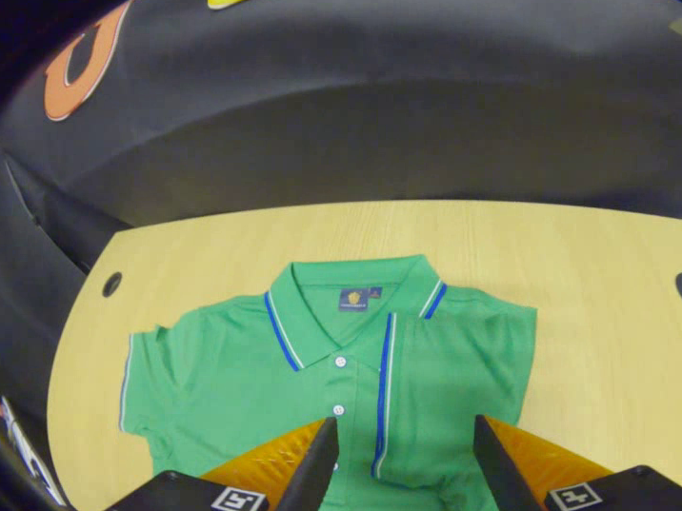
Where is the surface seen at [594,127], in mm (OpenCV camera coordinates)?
(257, -174, 215)

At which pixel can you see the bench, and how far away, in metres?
(621, 323), 0.199 metres

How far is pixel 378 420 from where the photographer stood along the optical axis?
203 mm

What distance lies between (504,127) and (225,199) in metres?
0.39

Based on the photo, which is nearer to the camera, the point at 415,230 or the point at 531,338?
the point at 531,338

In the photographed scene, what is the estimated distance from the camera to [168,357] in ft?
0.96

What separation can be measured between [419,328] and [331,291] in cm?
10.1

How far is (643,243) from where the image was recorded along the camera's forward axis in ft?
0.83

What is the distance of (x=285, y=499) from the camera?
0.214 ft

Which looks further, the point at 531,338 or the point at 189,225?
the point at 189,225

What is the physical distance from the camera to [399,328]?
0.840 ft

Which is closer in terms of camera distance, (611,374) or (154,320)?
(611,374)

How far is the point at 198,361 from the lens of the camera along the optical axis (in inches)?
10.96

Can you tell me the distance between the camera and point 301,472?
0.08 metres

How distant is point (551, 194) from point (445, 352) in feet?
0.90

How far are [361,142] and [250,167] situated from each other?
15.1cm

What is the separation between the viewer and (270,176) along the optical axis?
38.7 centimetres

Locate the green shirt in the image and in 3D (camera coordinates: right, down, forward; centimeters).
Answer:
(316, 388), at (-2.4, 12.6, 23.5)

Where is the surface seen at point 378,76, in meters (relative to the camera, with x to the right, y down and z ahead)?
(0.026, -0.200, 0.249)
